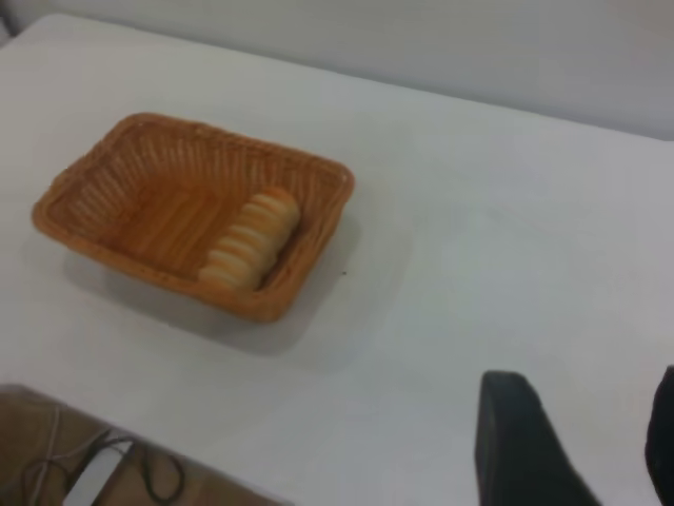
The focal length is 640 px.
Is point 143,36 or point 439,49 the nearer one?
point 439,49

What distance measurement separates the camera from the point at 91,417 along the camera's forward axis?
0.615 meters

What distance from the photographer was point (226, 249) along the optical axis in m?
0.643

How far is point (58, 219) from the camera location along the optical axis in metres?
0.683

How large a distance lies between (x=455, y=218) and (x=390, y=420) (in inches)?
10.09

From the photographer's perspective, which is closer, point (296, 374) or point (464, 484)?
point (464, 484)

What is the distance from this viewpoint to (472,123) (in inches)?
32.58

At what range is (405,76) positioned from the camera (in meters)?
0.886

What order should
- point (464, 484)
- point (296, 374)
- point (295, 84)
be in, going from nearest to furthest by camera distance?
point (464, 484), point (296, 374), point (295, 84)

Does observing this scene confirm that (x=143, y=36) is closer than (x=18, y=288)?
No

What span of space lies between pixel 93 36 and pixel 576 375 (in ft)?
2.856

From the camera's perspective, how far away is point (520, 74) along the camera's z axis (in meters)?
0.810

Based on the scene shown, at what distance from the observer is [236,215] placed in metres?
0.746

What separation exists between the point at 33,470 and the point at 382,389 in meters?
1.121

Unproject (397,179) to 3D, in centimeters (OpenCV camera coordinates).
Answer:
(8.0, -9.6, 77.8)

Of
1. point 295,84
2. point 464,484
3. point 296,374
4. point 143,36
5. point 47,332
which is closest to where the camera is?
point 464,484

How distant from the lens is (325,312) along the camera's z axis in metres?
0.667

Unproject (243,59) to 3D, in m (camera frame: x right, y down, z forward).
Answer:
(-0.130, -0.295, 0.955)

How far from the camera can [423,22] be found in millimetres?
809

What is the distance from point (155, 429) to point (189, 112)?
0.464 metres

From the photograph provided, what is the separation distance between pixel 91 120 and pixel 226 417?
0.505m

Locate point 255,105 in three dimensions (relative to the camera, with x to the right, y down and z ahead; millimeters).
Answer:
(-105, -210, 886)

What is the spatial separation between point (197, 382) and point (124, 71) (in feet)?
1.800
